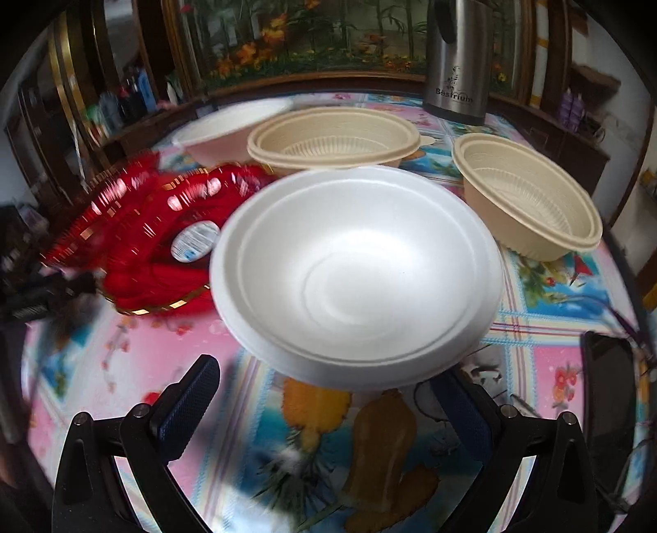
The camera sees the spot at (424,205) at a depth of 13.0 cm.
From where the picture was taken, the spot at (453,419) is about 8.0 cm away.
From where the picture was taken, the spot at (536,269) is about 14.0 cm away.
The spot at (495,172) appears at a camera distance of 19.0 cm.
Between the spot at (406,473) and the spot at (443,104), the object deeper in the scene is the spot at (443,104).
